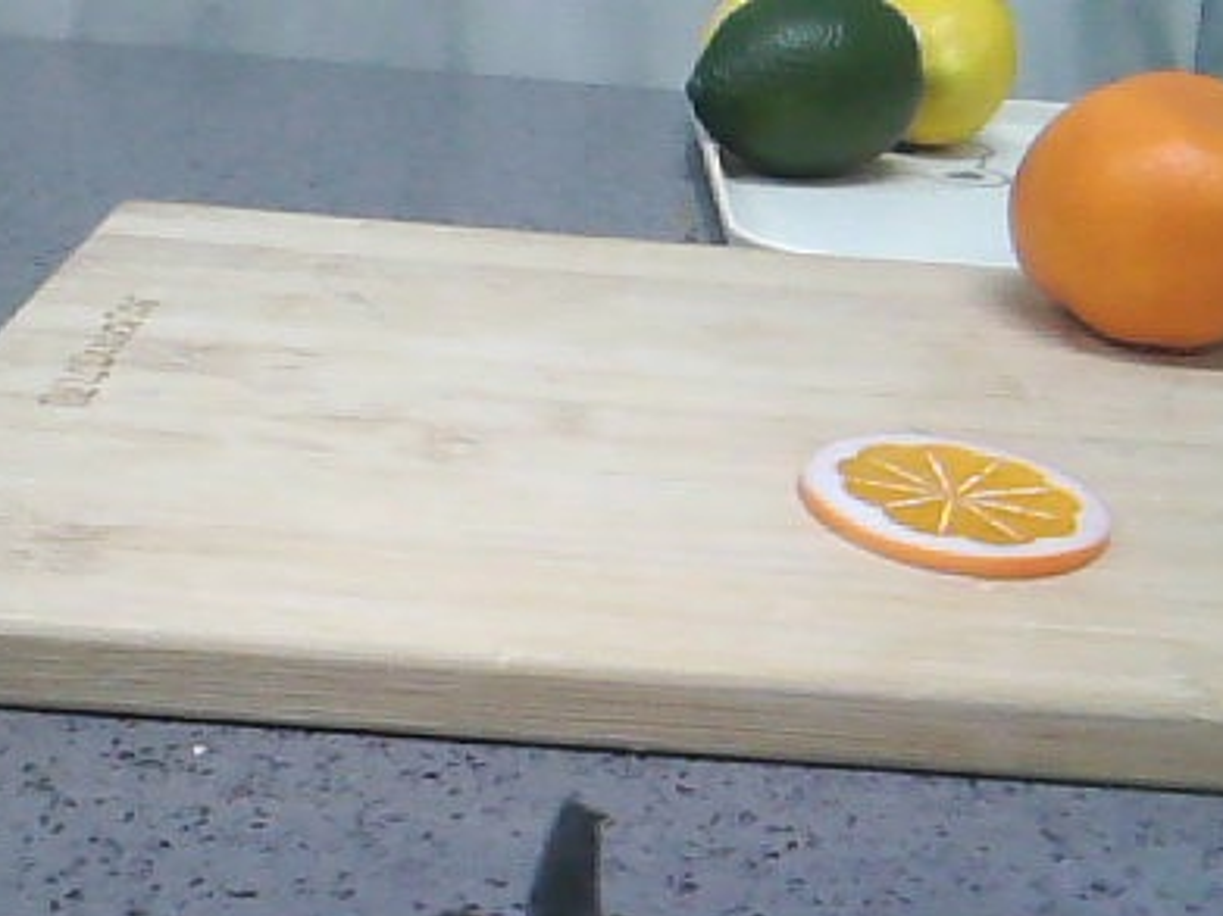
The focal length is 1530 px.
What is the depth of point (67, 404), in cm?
31.3
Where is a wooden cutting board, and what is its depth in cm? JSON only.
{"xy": [279, 467], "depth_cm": 29.6}
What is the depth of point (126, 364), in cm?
33.4
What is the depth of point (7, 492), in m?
0.277
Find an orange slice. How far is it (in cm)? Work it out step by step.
Position in the image: (933, 501)
Edges: (806, 470), (1106, 545)
Size in pixels = sqrt((1106 - 806)^2 + (545 - 470)^2) = 309 px
Actual size: about 5.7 cm
Distance from the camera = focal length * actual size / size in pixels = 1530 * 5.7 / 309 = 28.2 cm
